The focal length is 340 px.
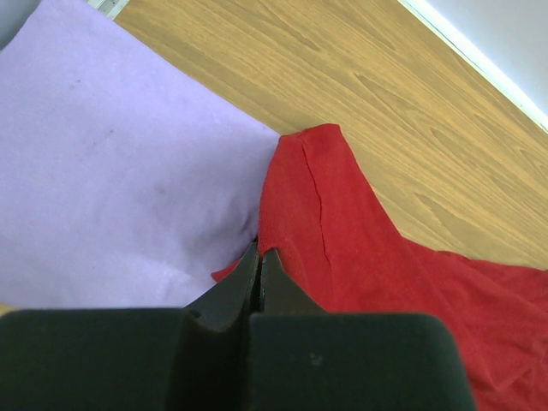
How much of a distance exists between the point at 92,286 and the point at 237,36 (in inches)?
10.62

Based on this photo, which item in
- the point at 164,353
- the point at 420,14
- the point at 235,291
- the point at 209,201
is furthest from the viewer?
the point at 420,14

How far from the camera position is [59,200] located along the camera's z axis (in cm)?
23.7

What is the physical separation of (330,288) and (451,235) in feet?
0.65

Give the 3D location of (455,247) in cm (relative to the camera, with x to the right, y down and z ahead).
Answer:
(21.9, 4.7, 40.7)

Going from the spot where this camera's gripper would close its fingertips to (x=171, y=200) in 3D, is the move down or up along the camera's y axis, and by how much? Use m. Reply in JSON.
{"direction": "up", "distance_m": 0.026}

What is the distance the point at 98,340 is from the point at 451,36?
1.890 ft

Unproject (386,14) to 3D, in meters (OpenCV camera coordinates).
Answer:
(0.142, -0.251, 0.429)

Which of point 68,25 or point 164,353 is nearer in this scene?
point 164,353

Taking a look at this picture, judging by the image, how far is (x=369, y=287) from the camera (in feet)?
1.09

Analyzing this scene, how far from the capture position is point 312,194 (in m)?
0.31

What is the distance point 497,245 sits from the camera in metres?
0.44

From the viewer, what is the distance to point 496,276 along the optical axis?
40.9 cm

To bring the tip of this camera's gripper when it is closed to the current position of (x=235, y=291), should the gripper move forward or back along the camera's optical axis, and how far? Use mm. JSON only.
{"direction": "back", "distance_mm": 58}

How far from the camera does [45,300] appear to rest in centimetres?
22.4

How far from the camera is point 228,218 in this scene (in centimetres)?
28.0

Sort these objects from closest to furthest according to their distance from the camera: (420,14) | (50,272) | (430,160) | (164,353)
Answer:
(164,353)
(50,272)
(430,160)
(420,14)

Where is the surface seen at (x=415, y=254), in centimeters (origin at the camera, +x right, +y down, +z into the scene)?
(15.2, 4.9, 36.5)

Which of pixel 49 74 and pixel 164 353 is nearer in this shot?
pixel 164 353

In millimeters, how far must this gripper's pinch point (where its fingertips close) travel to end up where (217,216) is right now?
135

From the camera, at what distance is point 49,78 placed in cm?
25.3

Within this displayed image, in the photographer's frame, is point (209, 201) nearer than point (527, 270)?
Yes

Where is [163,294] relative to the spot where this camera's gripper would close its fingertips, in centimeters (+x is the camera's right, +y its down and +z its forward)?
(-7.7, 4.4, 9.6)

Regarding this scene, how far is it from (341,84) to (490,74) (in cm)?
27.3

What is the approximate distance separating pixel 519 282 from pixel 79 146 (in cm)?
50.8

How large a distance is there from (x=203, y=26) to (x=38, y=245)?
0.25 m

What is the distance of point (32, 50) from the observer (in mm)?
253
